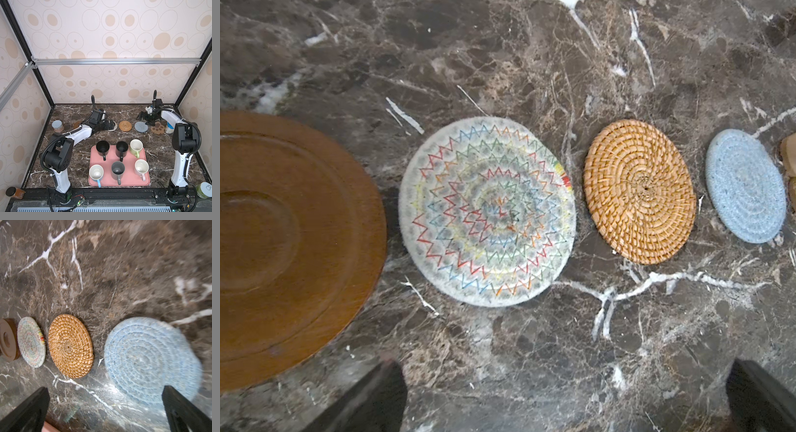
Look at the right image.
Depth reading at pixel (x=278, y=168)? Roughly is fine. Spell it out. seventeen centimetres
Range to the brown wooden disc at (x=235, y=250)? Roughly is fine. Spell it out. sixteen centimetres
Need the closer of pixel (x=626, y=15) and pixel (x=685, y=349) to the camera. pixel (x=685, y=349)
